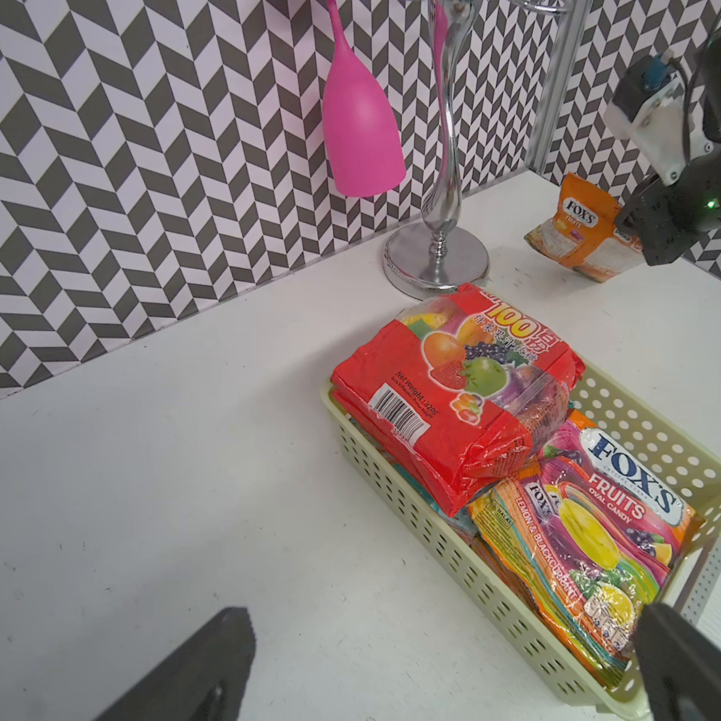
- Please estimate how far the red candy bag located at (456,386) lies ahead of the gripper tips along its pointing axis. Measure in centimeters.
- 21.4 centimeters
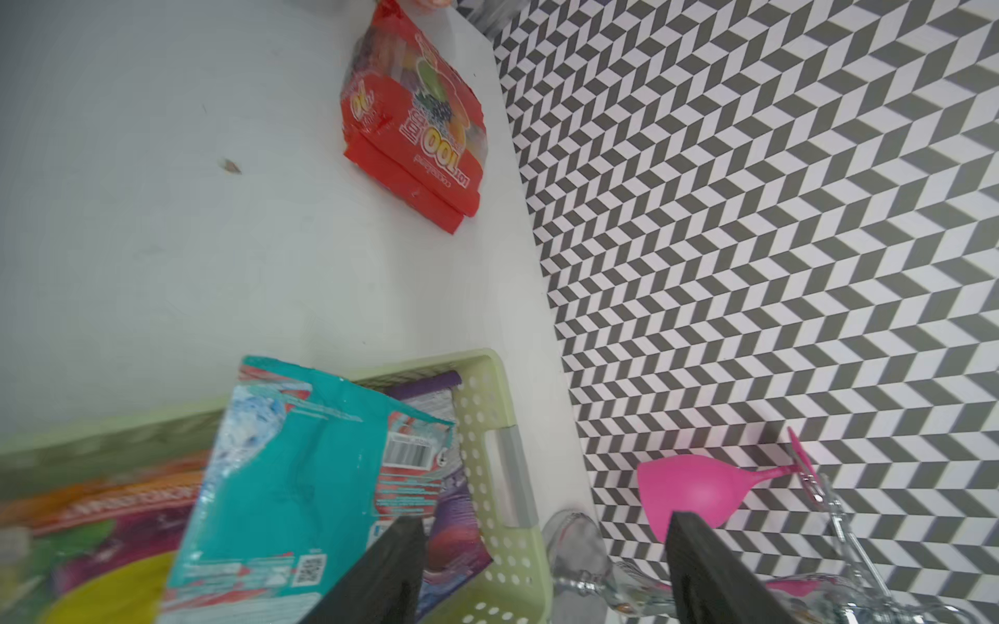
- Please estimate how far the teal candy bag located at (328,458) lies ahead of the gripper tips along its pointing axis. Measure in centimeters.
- 6.8 centimeters
